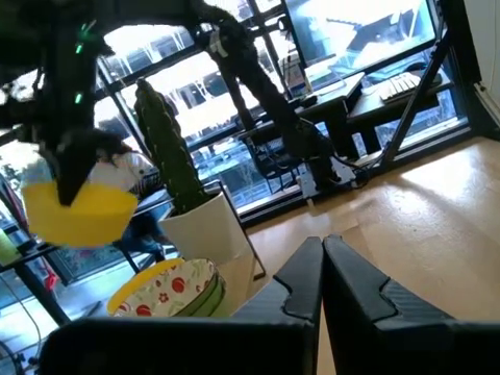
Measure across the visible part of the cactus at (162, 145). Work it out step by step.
True span: about 6.0 cm
Edge pixels: (150, 151), (182, 138)
Span in the image = sqrt((182 - 150)^2 + (151 - 138)^2) = 35 px
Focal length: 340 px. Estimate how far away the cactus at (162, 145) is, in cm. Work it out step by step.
Distance = focal length * true span / span in the image = 340 * 6.0 / 35 = 58.3 cm
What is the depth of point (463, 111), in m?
0.77
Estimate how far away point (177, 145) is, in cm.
58.5
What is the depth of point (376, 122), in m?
1.15
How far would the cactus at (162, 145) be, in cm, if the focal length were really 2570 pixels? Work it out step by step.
Distance = focal length * true span / span in the image = 2570 * 6.0 / 35 = 440.6 cm
